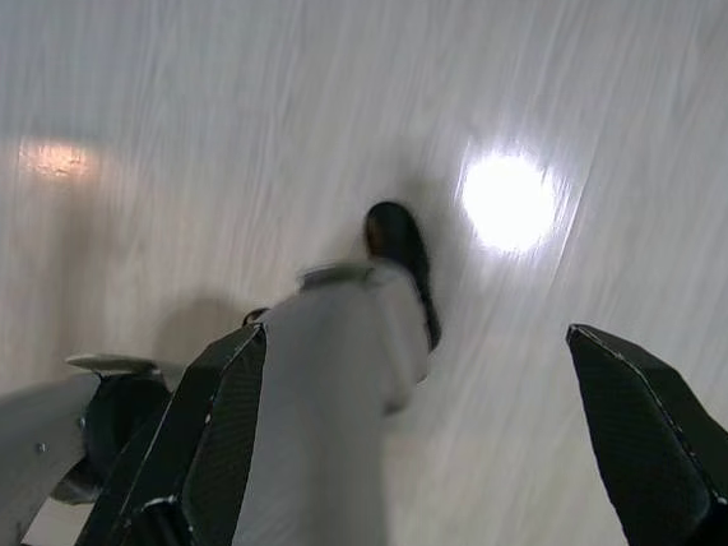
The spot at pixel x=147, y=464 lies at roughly 7.1 cm from the camera.
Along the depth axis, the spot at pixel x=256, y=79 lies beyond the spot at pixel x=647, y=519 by 56.4 cm.
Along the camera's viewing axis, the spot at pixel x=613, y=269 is 59.8 cm out.
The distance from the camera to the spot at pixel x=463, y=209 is 62.9 cm.
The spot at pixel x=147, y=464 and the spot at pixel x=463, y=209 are 58.7 cm apart.
